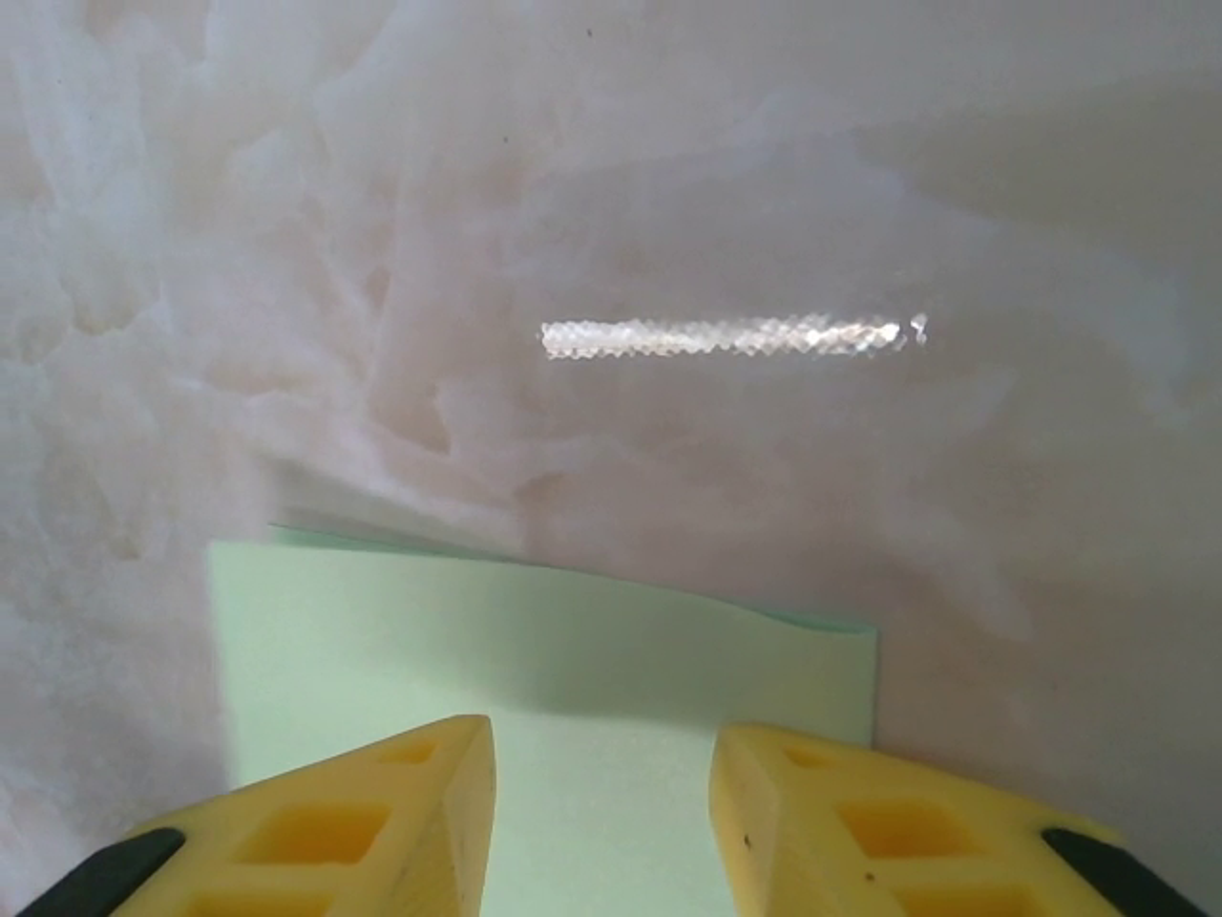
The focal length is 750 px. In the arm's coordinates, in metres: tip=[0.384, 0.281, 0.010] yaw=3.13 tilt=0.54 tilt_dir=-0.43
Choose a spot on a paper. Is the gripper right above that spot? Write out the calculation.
Paper: pixel (604, 679)
Where the gripper would land: (631, 733)
Gap right in the picture: about -0.004 m
Gap up in the picture: about 0.007 m
Picture right, in the arm's axes = (cos(yaw), sin(yaw)) = (cos(3.13), sin(3.13)) = (-1.000, 0.012)
Picture up, in the arm's axes = (-sin(yaw), cos(yaw)) = (-0.012, -1.000)
Move = gap right * picture right + gap up * picture up = -0.004 * (-1.000, 0.012) + 0.007 * (-0.012, -1.000) = (0.004, -0.007) m
Target = tip + move = (0.384, 0.281) + (0.004, -0.007) = (0.388, 0.274) m
Length of the move = sqrt(0.004^2 + (-0.007)^2) = 0.008 m
Lined up (within 0.02 m)? 0.008 < 0.02, so yes
